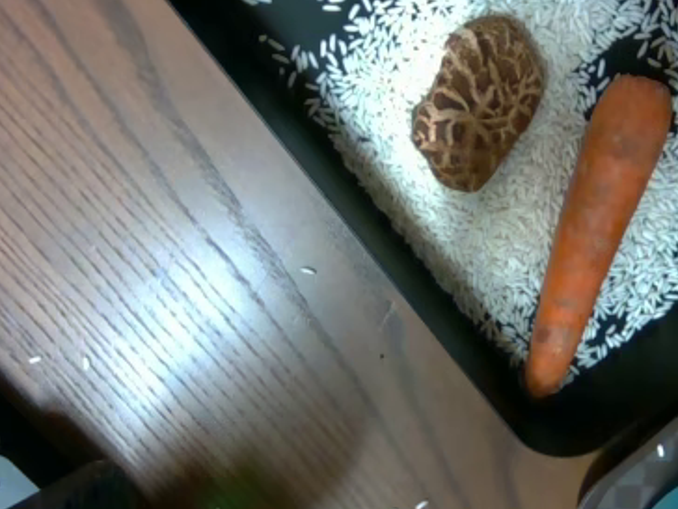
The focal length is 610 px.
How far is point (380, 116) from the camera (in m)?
0.246
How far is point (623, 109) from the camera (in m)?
0.221
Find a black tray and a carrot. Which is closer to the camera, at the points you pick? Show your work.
Black tray: at (626, 396), depth ≈ 26.2 cm
Carrot: at (630, 118), depth ≈ 22.1 cm
Depths: 22.1 < 26.2
Closer: carrot
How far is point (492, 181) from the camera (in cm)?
25.1
